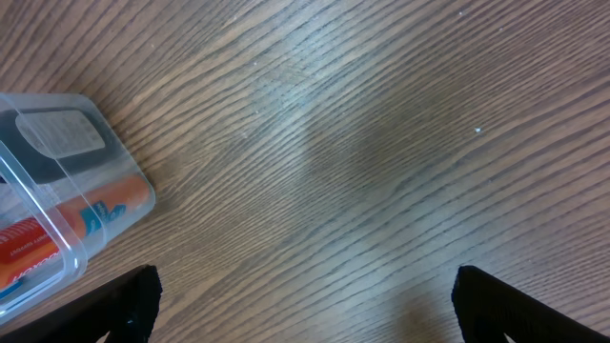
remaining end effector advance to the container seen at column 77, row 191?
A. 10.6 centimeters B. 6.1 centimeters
A.
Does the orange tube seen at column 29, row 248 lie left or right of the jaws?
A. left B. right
A.
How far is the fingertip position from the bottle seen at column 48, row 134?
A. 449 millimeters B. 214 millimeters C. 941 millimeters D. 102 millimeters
B.
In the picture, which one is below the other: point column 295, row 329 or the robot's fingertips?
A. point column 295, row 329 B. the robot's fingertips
A.
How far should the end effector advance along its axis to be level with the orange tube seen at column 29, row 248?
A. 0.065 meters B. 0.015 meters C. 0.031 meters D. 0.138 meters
A.
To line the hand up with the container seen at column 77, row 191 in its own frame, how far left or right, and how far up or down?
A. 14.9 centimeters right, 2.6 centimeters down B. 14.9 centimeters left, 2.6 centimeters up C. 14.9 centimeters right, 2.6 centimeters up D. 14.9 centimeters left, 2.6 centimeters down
D.
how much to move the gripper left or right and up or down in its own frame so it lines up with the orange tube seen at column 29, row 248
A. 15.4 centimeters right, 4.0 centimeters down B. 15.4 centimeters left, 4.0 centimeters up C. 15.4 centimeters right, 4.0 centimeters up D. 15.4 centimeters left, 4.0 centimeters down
D.
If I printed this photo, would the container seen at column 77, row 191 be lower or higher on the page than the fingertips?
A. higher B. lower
A.
